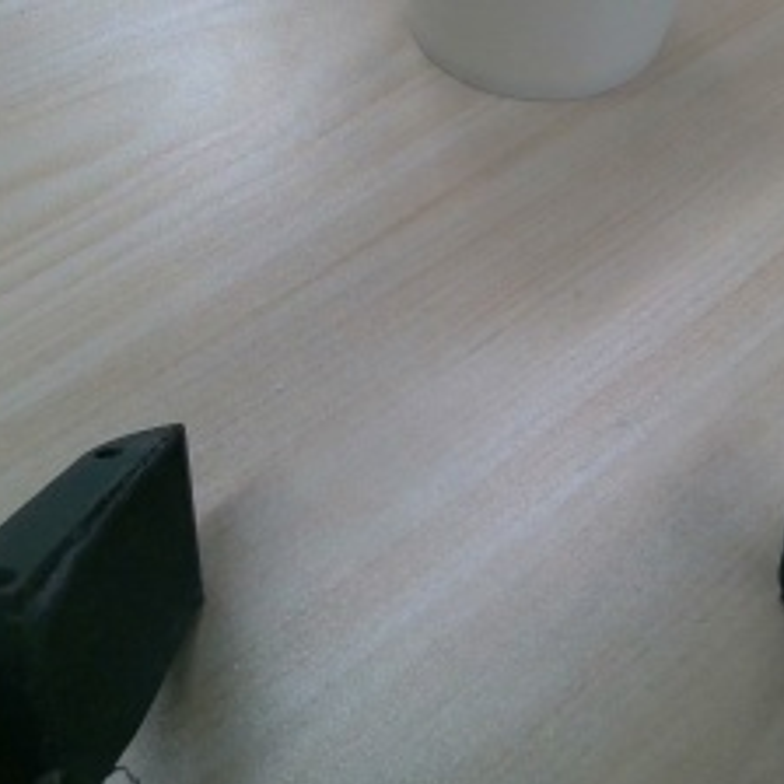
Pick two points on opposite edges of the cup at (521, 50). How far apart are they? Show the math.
Real span ≈ 4.9 cm
Edges: (421, 50), (656, 50)
Apparent span = 656 - 421 = 235 px
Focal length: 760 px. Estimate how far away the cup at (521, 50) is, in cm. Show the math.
Depth = focal length × real span / apparent span = 760 × 4.9 / 235 = 15.8 cm
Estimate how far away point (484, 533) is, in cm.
11.3
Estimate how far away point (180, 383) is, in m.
0.125
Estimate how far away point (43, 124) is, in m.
0.152
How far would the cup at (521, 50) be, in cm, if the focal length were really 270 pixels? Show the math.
Depth = focal length × real span / apparent span = 270 × 4.9 / 235 = 5.6 cm
